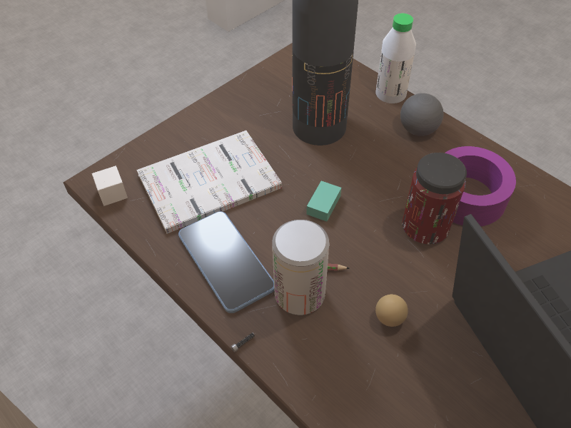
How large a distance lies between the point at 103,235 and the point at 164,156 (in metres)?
0.871

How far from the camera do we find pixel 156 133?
38.12 inches

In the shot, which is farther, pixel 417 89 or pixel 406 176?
pixel 417 89

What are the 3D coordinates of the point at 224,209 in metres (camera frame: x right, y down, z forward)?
(-0.089, -0.007, 0.866)

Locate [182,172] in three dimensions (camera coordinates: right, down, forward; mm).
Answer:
(-156, -63, 900)

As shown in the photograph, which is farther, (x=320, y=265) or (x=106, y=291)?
(x=106, y=291)

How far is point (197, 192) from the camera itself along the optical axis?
34.42 inches

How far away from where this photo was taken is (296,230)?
69.4cm

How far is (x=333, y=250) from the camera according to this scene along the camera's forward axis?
2.700 ft

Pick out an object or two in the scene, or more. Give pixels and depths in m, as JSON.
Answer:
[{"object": "jar", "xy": [434, 197], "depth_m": 0.745}, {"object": "ball", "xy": [422, 114], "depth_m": 0.908}]

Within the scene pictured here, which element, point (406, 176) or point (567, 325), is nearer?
point (567, 325)

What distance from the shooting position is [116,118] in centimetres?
202.8

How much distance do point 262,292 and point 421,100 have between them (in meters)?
0.391

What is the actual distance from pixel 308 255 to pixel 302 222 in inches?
1.88

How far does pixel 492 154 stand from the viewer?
2.841 ft

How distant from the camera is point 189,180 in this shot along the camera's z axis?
89.0cm

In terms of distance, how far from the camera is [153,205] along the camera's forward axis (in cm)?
87.4

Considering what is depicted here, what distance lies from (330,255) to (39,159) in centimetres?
140.8
